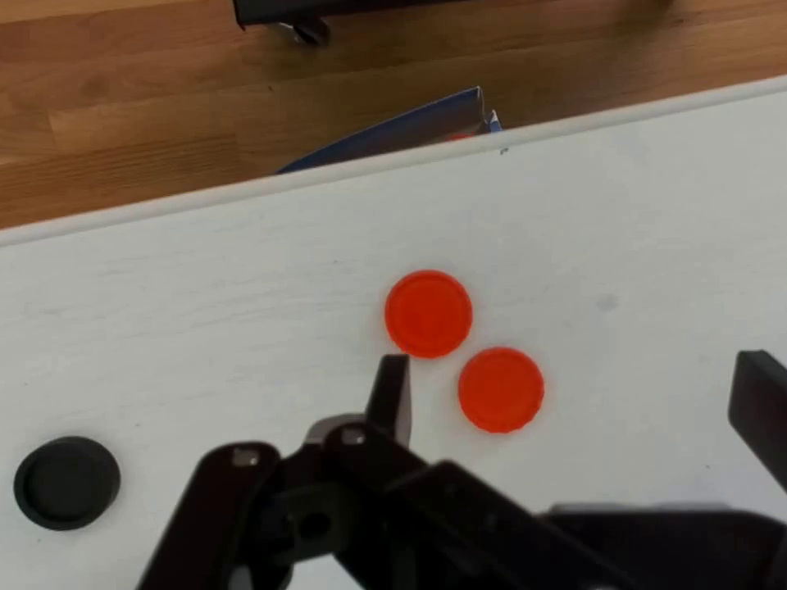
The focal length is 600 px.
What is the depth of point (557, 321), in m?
0.224
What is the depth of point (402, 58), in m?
0.821
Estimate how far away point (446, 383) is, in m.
0.222
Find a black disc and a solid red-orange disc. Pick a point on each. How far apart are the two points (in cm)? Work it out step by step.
Black disc: pixel (66, 480), depth ≈ 20.6 cm
Solid red-orange disc: pixel (500, 379), depth ≈ 21.8 cm
Difference across the image ≈ 15.2 cm
Depth difference = 21.8 - 20.6 = 1.2 cm
Straight-line distance = √(difference across the image² + depth difference²) = √(15.2² + 1.2²) = 15.2 cm
